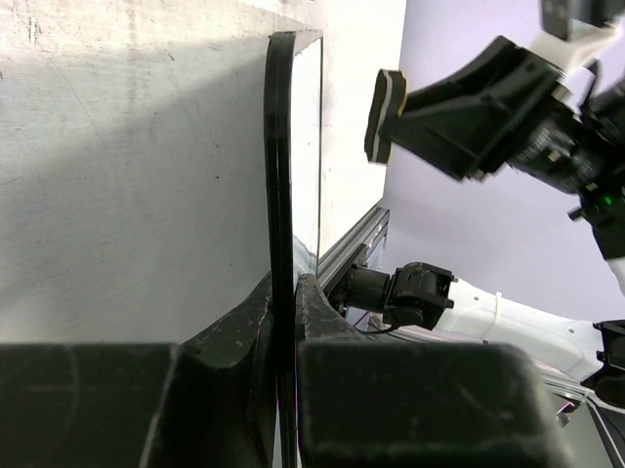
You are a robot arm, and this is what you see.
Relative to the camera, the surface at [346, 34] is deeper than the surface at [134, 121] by 228 millimeters.
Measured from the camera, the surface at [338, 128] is 433 millimeters away.
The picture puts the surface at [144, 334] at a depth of 205 millimeters.
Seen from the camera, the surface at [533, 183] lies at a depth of 703 millimeters.
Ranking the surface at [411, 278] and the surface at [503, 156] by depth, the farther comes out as the surface at [411, 278].
